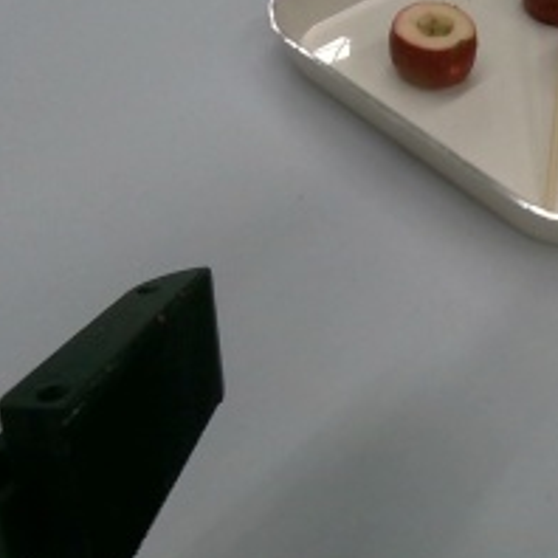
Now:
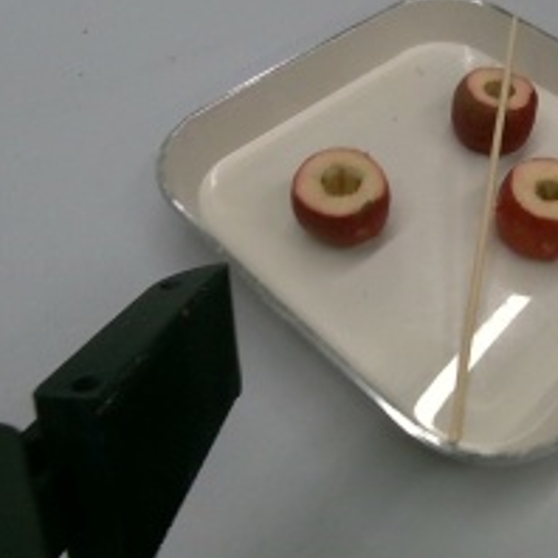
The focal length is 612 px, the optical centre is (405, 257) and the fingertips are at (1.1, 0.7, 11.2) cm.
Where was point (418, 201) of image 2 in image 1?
[498, 58]
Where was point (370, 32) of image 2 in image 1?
out of view
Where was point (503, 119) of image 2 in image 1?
out of view
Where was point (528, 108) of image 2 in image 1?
out of view
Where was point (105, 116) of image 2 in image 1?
out of view
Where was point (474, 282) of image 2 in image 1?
[554, 118]
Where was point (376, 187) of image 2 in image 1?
[466, 30]
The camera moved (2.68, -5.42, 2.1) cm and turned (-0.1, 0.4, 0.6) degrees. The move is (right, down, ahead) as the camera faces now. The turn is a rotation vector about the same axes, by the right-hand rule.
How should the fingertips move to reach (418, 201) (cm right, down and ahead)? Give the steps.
Same point in image 1: (498, 58)
Lens distortion: small
Without the rotation = (498, 58) rotated by (0.1, -0.4, -0.6) degrees = (492, 56)
Shift in y = 56 - 201 = -145 px
Pixels from centre = 56 - 257 = -201 px
Depth = (focal length * move down - pixels from centre * move ahead) / shift = (612 * (-5.42) - (-201) * 2.1) / (-145) = (-3317.04 - (-422.1)) / (-145) = -2894.94 / (-145) = 20.0 cm
Right of the camera = (x - centre x) * depth / focal length = (418 - 405) * 20.0 / 612 = 0.4 cm
Down from the camera = (y - centre y) * depth / focal length = (201 - 257) * 20.0 / 612 = -1.8 cm
Offset = (right, down, depth) - fingertips = (0.4, -1.8, 20.0) - (1.1, 0.7, 11.2) = (-0.7, -2.5, 8.8) cm
Between the fingers? no
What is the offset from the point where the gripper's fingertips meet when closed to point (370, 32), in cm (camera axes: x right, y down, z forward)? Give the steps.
Same point in image 1: out of view, so can't triangulate
Depth by eye ~ 23.3 cm
Right of the camera = (x - centre x) * depth / focal length = (370 - 405) * 23.3 / 612 = -1.3 cm
Down from the camera = (y - centre y) * depth / focal length = (32 - 257) * 23.3 / 612 = -8.6 cm
Offset = (right, down, depth) - fingertips = (-1.3, -8.6, 23.3) - (1.1, 0.7, 11.2) = (-2.4, -9.3, 12.1) cm
Between the fingers? no
